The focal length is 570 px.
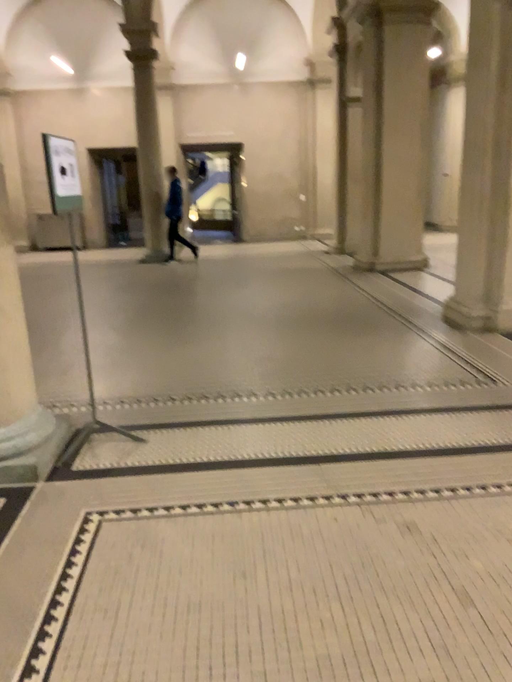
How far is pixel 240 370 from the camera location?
4938 millimetres

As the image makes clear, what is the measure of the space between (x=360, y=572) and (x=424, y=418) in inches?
68.1

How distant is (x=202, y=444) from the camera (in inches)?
141

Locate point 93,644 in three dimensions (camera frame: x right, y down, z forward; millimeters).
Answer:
(-567, 1093, 2002)

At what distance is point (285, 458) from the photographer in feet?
11.0

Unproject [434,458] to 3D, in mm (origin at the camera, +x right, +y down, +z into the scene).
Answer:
(1039, 722, 3297)

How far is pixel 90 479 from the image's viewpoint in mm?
3143

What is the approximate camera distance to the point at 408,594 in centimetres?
219

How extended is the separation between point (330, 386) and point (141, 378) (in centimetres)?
157

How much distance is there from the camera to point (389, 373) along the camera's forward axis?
477 centimetres

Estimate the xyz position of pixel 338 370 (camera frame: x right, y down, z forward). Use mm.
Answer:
(716, 315, 4875)

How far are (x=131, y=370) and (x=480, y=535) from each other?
3.24 metres

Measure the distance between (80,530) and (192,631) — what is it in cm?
89

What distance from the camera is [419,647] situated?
1942 mm

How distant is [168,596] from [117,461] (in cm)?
125

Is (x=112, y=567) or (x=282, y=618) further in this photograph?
(x=112, y=567)

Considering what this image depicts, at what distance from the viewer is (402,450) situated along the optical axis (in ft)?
11.1

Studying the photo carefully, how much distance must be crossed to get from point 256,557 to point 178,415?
1732mm

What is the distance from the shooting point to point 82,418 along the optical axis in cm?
399

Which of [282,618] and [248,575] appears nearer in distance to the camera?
[282,618]
